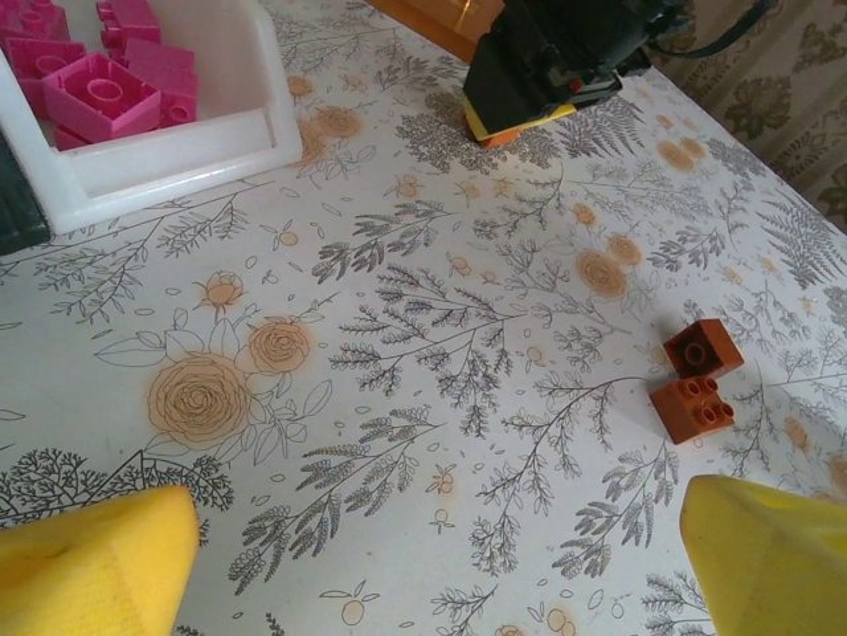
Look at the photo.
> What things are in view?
Toy bricks, a white tray, a black device, yellow gripper fingers, and a floral-patterned surface.
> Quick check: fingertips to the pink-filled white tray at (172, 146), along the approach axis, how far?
164 mm
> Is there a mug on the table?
No, there's no mug.
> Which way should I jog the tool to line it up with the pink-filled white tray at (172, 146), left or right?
left
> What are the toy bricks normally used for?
Building things in play.
